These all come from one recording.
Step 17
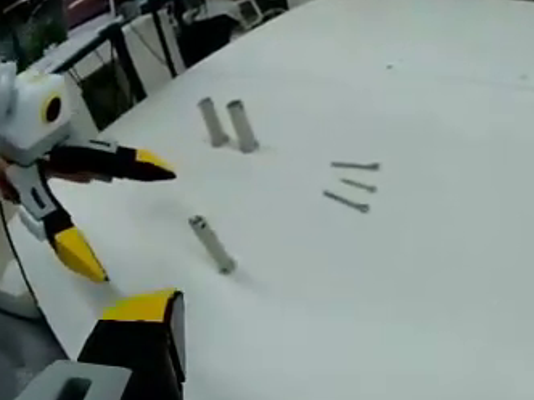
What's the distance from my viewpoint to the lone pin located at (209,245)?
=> It's about 10.9 inches away.
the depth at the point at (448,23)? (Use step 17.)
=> Looks like 23.5 inches.
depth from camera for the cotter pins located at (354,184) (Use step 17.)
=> It's roughly 13.0 inches from the lens.
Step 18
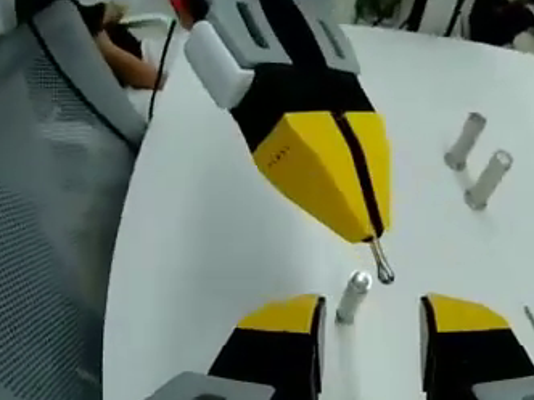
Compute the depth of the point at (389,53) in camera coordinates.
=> Estimated at 18.4 inches.
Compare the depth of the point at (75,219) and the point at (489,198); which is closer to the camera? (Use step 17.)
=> The point at (489,198) is closer.
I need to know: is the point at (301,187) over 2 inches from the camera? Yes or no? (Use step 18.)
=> Yes.
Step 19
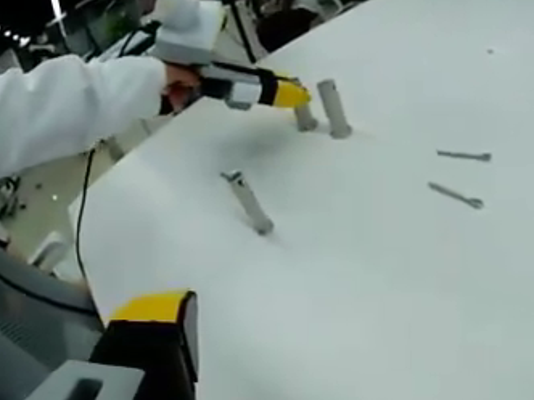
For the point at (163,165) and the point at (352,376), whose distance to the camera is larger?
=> The point at (163,165), by depth.
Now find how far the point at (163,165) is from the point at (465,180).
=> 16.2 inches
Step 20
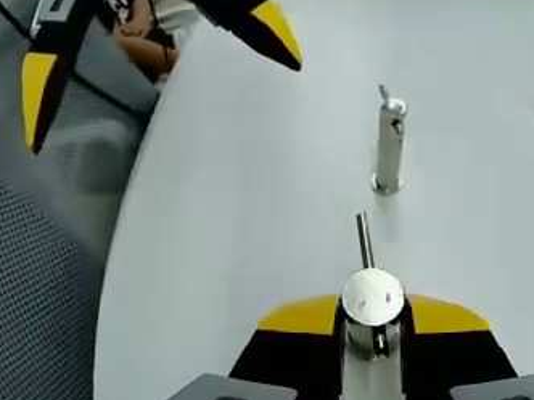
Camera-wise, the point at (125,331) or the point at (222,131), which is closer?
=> Pretty sure it's the point at (125,331).
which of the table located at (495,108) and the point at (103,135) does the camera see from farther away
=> Looks like the point at (103,135).
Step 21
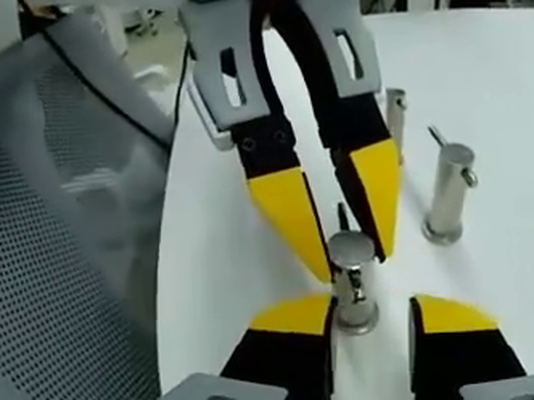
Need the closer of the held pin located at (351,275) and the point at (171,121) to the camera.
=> the held pin located at (351,275)
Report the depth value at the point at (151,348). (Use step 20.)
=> That's 6.8 inches.
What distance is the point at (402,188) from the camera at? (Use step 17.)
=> 12.0 inches, roughly.
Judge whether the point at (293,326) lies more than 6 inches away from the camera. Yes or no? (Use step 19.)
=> Yes.
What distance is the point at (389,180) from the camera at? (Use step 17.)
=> Estimated at 12.6 inches.
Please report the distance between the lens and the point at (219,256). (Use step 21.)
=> Looks like 8.9 inches.
